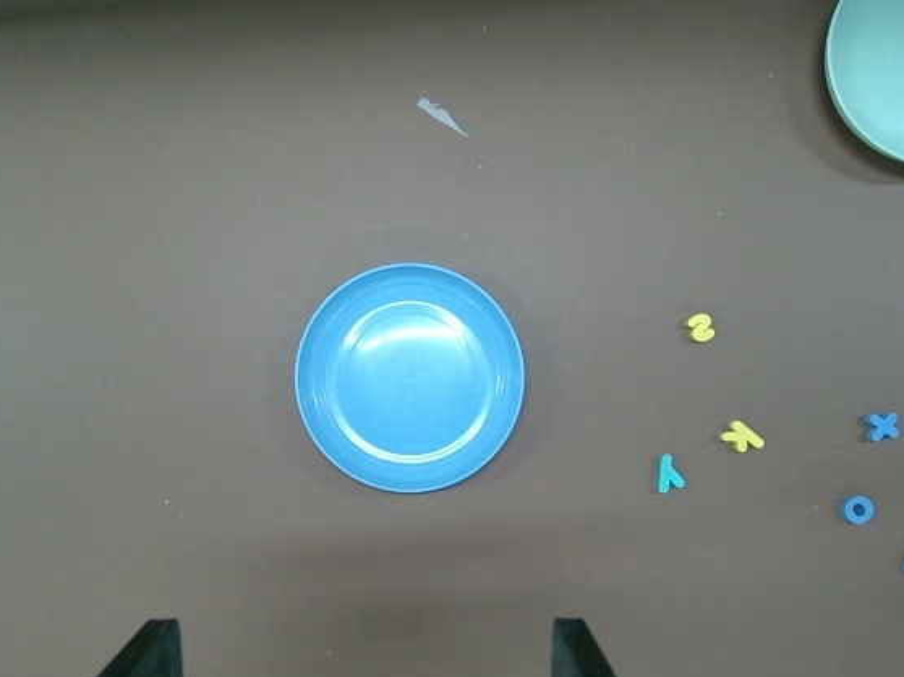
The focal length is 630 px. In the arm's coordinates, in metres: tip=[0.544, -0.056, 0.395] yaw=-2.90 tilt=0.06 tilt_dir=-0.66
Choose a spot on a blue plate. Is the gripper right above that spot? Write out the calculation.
Blue plate: at (410, 374)
Going straight down, the gripper lands at: (415, 449)
Offset right in the image ~ -0.003 m
Offset up in the image ~ 0.066 m
Image right, in the arm's axes = (cos(yaw), sin(yaw)) = (cos(-2.90), sin(-2.90)) = (-0.971, -0.239)
Image up, in the arm's axes = (-sin(yaw), cos(yaw)) = (0.239, -0.971)
Move = offset right * image right + offset up * image up = -0.003 * (-0.971, -0.239) + 0.066 * (0.239, -0.971) = (0.019, -0.063) m
Target = tip + move = (0.544, -0.056) + (0.019, -0.063) = (0.563, -0.119) m
Length of the move = sqrt(0.019**2 + (-0.063)**2) = 0.066 m
Lined up (within 0.02 m)? 0.066 >= 0.02, so no
